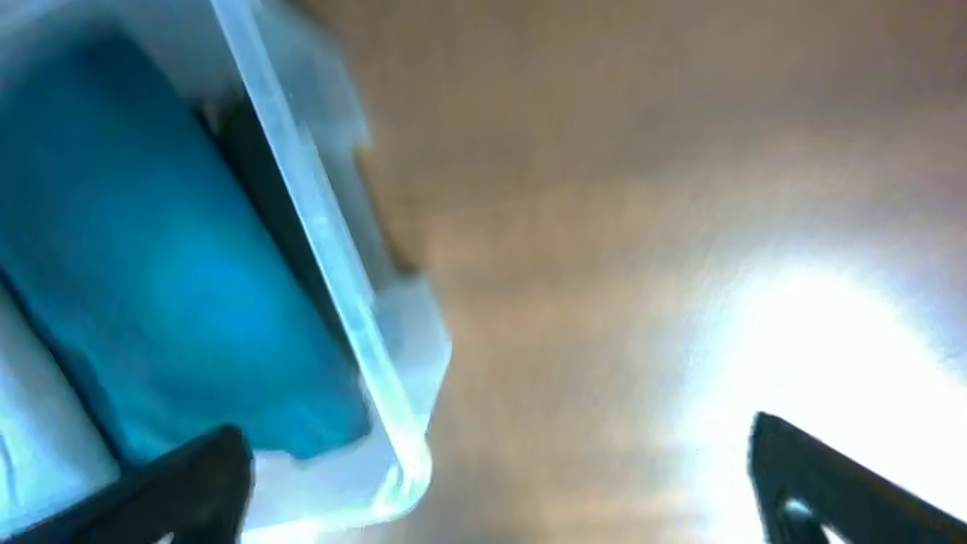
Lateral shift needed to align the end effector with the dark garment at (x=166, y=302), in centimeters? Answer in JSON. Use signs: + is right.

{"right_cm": -15.9}

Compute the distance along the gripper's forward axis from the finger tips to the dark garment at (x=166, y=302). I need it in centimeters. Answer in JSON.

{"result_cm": 14.4}

